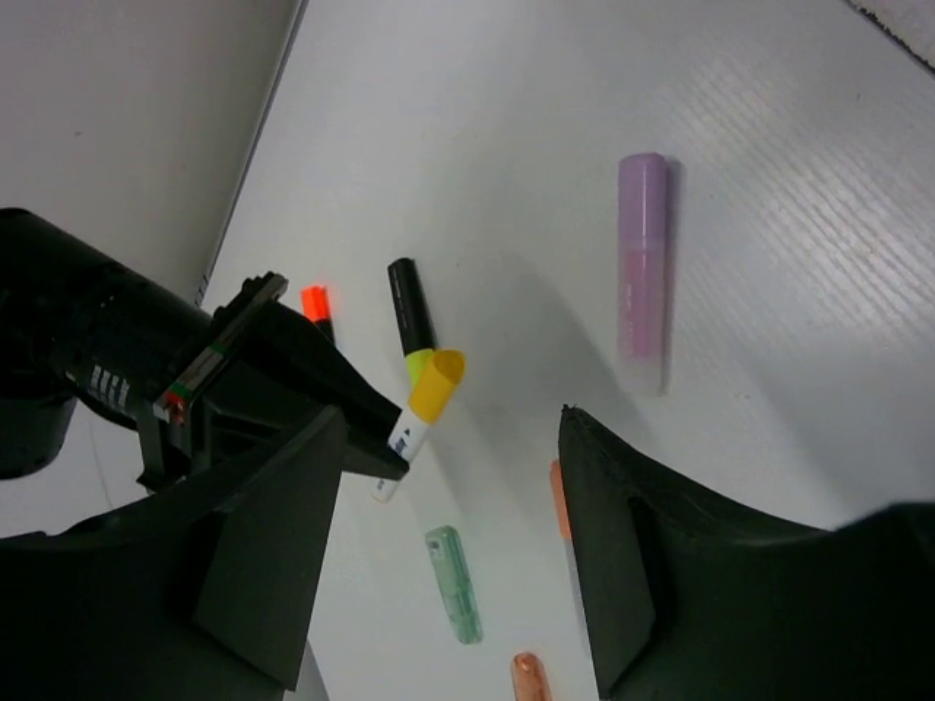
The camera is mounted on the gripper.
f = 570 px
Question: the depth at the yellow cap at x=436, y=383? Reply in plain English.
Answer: Its depth is about 18.9 centimetres.

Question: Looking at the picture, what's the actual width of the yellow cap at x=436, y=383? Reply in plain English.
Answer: About 1.2 centimetres.

